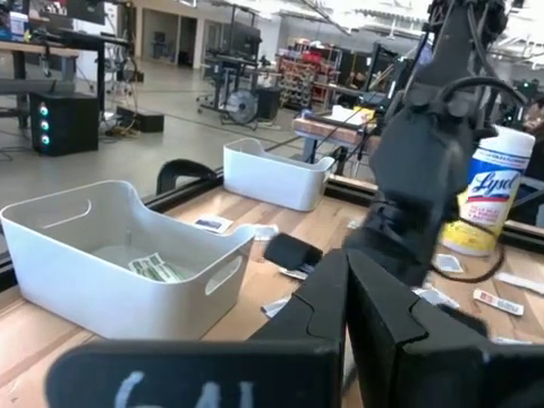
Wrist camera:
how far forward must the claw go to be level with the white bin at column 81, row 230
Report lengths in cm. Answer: 26.2 centimeters ahead.
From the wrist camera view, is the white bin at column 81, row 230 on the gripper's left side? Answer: Yes.
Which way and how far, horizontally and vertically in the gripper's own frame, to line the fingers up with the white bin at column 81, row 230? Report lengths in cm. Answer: Move 26.4 centimeters to the left and 10.0 centimeters down.
